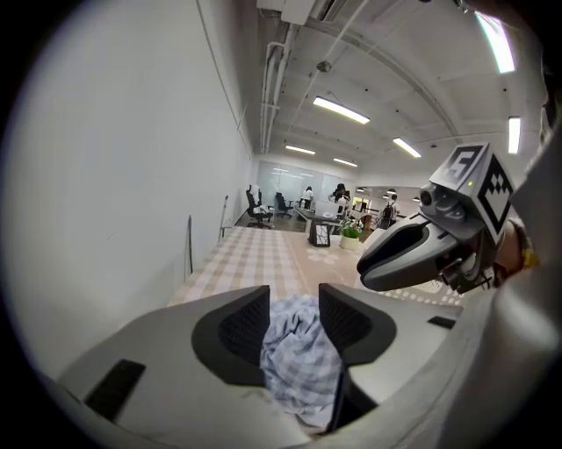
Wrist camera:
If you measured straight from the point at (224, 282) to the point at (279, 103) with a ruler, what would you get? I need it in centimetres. about 452.7 cm
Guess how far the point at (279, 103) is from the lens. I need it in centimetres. about 307.1 cm
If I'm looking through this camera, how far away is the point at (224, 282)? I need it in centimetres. about 39.9 cm
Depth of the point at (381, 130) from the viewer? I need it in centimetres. about 310.9 cm
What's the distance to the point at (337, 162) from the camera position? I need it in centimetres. about 546.3 cm
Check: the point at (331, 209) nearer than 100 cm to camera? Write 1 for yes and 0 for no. 0
